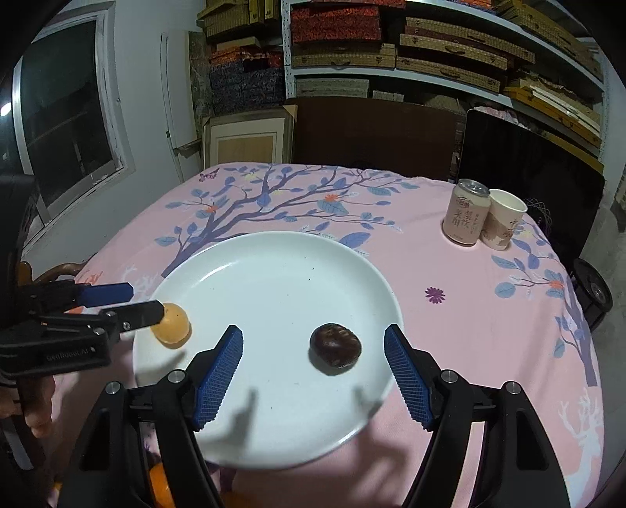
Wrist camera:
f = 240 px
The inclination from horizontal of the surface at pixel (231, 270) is 20°.
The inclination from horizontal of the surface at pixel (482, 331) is 0°.
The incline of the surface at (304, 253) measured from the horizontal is 40°.
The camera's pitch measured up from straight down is 50°.
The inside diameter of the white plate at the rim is 25 cm.
